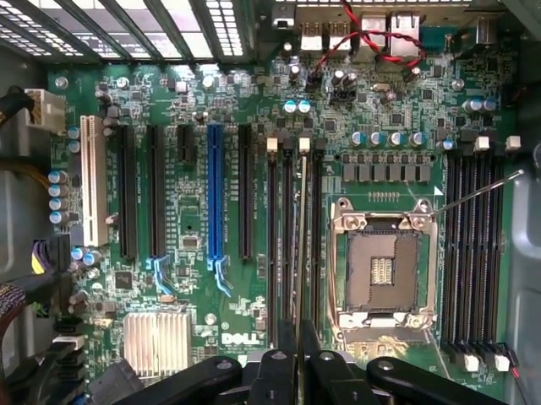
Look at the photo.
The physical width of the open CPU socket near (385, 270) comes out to eight centimetres.
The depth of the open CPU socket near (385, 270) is twenty-four centimetres.
